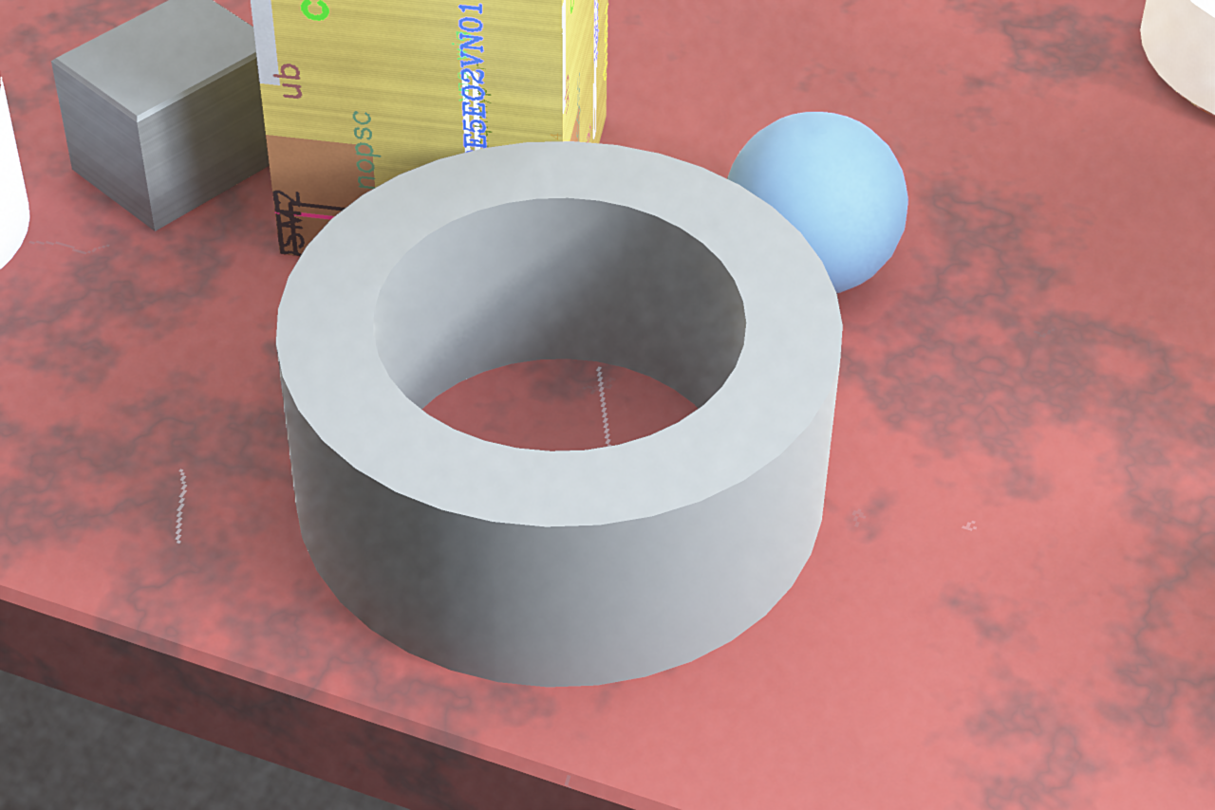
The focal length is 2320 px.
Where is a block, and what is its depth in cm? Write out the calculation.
Position in the image: (165, 109)
Edge pixels: (124, 23), (213, 196)
Apparent span = sqrt((213 - 124)**2 + (196 - 23)**2) = 195 px
Real span ~ 4.7 cm
Distance = focal length * real span / apparent span = 2320 * 4.7 / 195 = 55.9 cm
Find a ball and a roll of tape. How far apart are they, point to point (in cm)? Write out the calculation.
Ball: pixel (830, 190), depth ~ 51.9 cm
Roll of tape: pixel (565, 523), depth ~ 43.3 cm
Offset in the image plane ~ 9.1 cm
Depth offset = 51.9 - 43.3 = 8.6 cm
Distance = sqrt(offset in the image plane**2 + depth offset**2) = sqrt(9.1**2 + 8.6**2) = 12.5 cm
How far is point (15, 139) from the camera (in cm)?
58.8
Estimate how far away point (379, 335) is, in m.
0.482
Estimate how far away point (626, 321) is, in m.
0.521
